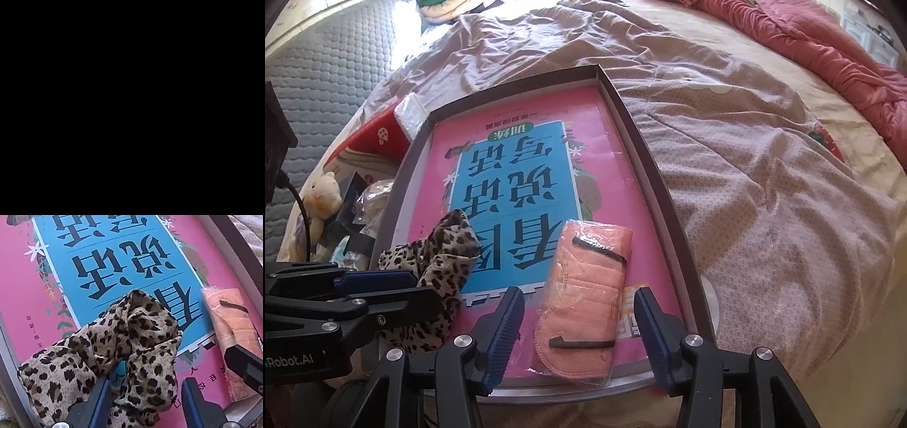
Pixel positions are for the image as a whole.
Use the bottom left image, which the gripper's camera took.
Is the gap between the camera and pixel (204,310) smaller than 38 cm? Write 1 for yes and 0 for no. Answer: 1
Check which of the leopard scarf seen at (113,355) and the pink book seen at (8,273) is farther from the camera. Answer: The pink book
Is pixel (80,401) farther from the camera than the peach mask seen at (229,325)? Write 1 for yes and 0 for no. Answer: 0
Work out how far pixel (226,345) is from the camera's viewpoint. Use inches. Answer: 6.5 in
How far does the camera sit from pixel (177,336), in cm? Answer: 14.2 cm
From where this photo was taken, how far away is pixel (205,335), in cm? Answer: 18.3 cm
